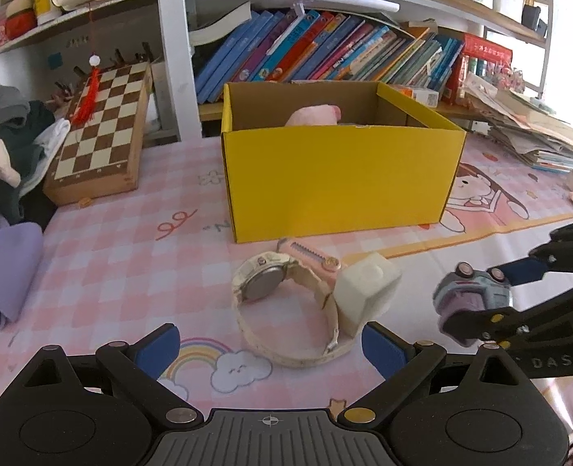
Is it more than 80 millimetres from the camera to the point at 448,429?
No.
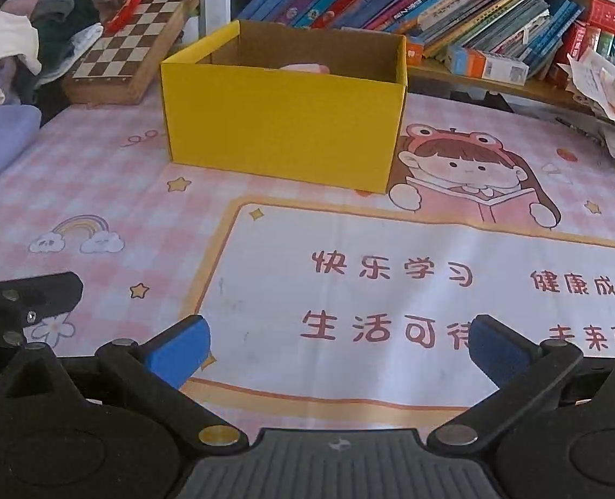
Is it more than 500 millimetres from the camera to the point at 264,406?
No.
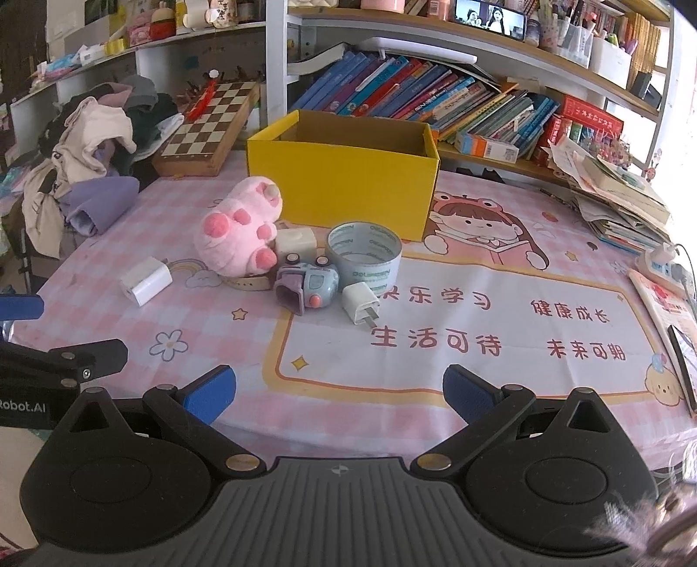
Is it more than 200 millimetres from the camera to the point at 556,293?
Yes.
